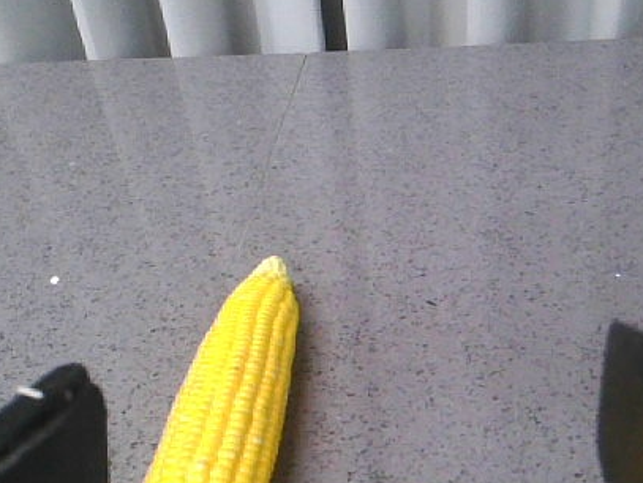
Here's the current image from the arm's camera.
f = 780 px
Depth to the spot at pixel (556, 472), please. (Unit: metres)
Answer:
0.340
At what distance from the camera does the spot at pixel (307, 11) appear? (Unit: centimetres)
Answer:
72.6
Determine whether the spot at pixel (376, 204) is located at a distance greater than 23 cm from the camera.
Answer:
yes
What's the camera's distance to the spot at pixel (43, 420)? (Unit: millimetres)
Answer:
98
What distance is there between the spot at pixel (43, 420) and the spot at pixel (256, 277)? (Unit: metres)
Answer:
0.310
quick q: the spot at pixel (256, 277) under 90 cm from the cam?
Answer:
yes
